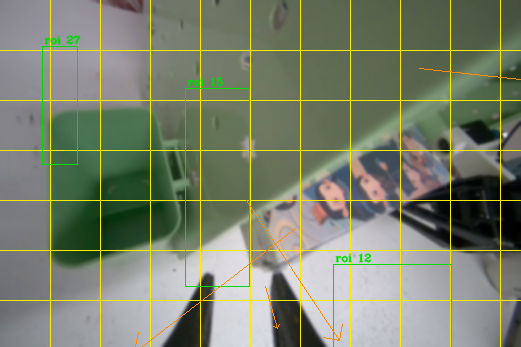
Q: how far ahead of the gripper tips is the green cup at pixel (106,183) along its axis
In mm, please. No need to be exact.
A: The green cup at pixel (106,183) is 111 mm ahead.
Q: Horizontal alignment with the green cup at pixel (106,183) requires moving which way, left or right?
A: I'm going with left.
